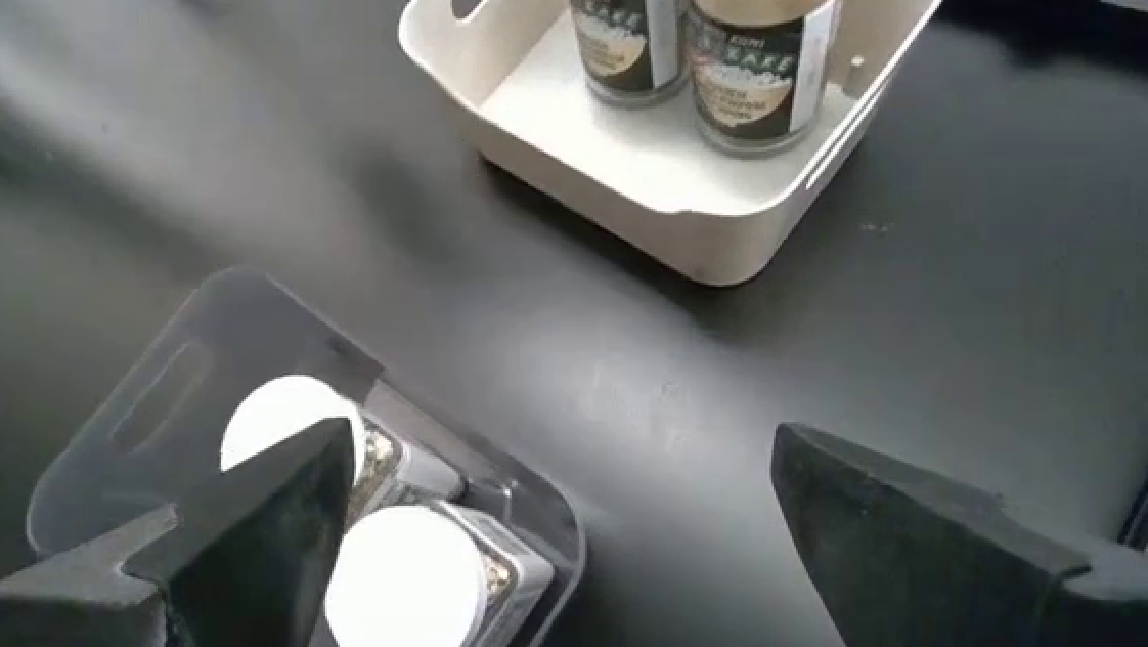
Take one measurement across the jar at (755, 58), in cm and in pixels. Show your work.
True span ~ 5.5 cm
Edge pixels: (688, 58), (827, 58)
Span in pixels = 827 - 688 = 139 px
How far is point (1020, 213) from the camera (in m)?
0.28
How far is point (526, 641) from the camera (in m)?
0.27
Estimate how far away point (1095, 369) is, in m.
0.25
